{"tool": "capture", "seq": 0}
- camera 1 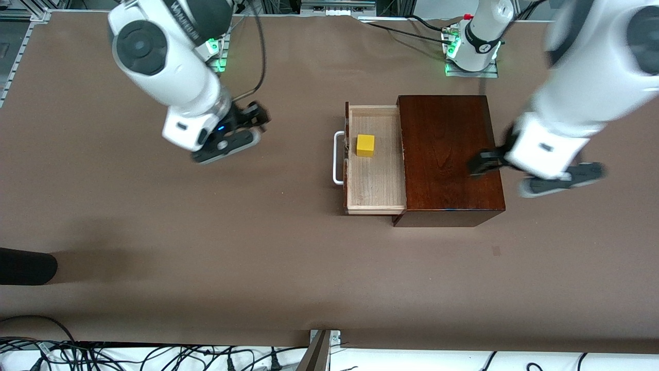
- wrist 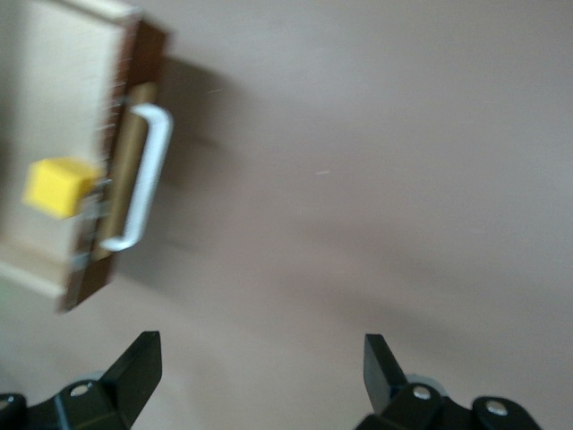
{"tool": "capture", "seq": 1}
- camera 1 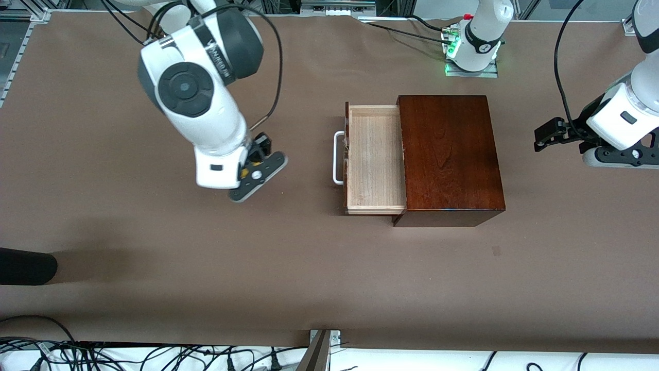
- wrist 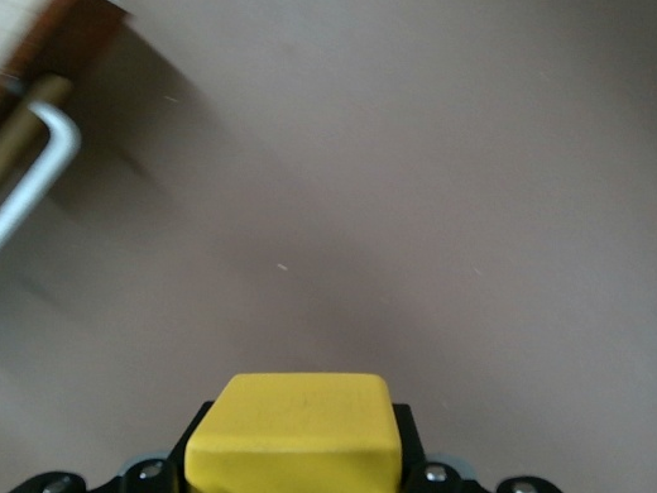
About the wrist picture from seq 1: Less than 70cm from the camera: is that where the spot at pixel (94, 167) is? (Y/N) Y
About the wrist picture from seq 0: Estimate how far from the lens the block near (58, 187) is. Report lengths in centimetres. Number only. 36.7
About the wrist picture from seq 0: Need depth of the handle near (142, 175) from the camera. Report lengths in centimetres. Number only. 40.7
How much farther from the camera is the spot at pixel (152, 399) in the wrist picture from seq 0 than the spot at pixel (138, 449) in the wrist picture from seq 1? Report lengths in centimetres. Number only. 9.4
